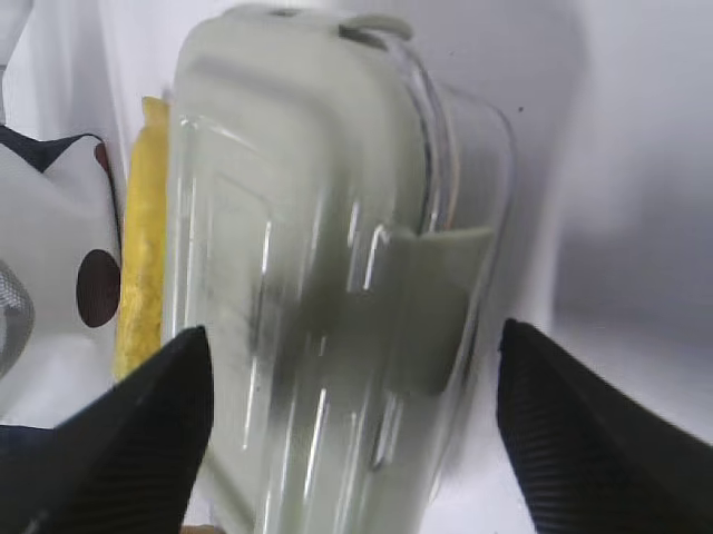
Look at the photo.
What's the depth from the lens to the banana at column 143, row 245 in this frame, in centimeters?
Maybe 26.9 cm.
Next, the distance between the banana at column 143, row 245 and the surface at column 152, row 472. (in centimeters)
About 19.9 cm apart.
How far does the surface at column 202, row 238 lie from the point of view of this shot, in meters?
Approximately 0.147 m.
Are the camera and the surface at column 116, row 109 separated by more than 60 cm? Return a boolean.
false
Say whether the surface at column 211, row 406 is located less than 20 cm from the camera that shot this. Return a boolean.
true
